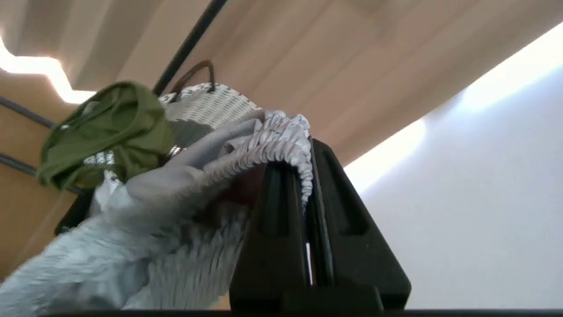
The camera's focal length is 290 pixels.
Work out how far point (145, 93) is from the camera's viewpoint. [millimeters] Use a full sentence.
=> The distance from the camera to point (145, 93) is 427 millimeters.
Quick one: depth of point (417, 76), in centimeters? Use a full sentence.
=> From where the picture was taken, point (417, 76) is about 99.3 centimeters away.
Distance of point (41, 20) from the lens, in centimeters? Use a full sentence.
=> The estimated depth of point (41, 20) from the camera is 75.5 centimeters.
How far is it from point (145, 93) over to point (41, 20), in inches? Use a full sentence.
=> The actual distance between point (145, 93) and point (41, 20) is close to 24.0 inches.
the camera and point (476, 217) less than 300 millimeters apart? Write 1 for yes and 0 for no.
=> 0
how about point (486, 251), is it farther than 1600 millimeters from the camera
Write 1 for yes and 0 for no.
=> 0
